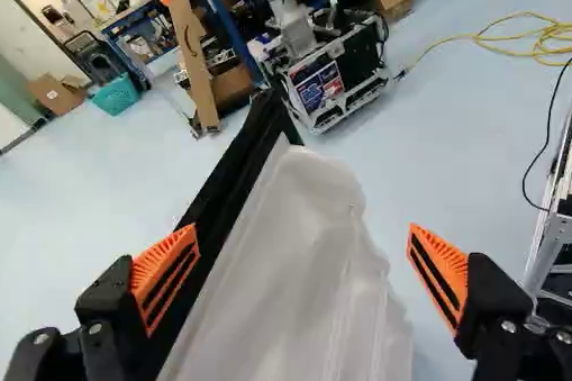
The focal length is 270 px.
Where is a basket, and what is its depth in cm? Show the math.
Position in the image: (117, 94)
Endpoints: (100, 107), (132, 85)
Span in the image = sqrt((132 - 100)**2 + (107 - 85)**2) = 39 px
Actual span ~ 48.7 cm
Distance from the camera = focal length * actual span / span in the image = 270 * 48.7 / 39 = 337.2 cm
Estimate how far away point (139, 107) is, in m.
3.39
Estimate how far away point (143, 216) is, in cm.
169.7
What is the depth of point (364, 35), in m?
1.31
